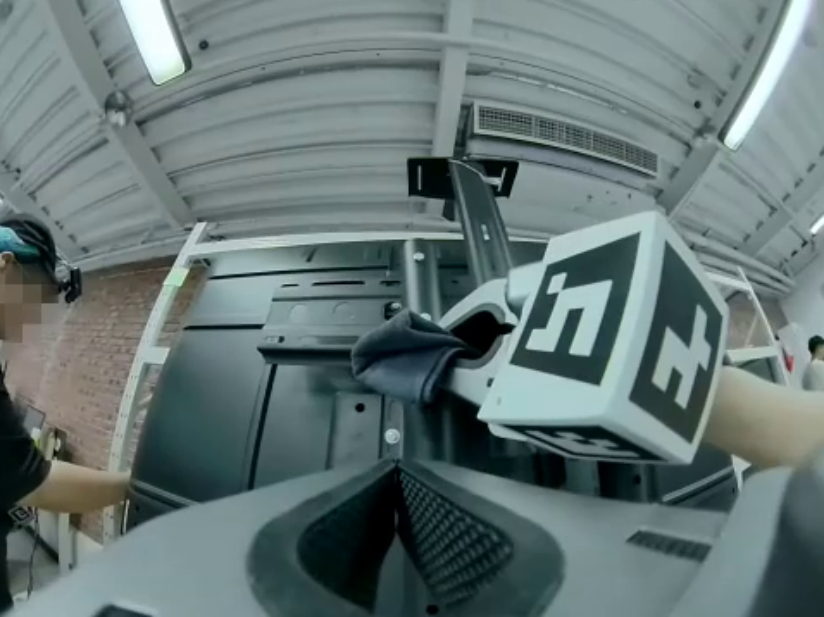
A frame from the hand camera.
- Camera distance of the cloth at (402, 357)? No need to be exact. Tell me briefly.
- That's 7 inches.
